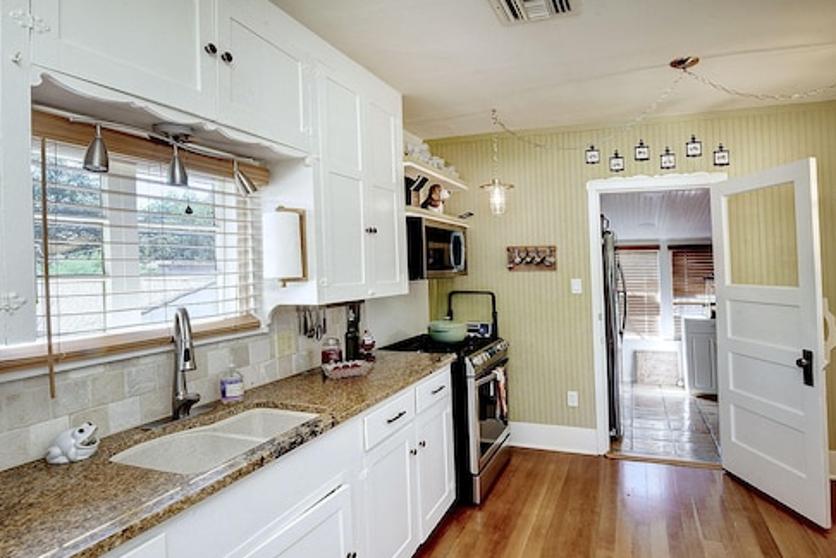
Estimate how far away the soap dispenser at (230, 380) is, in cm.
199.9
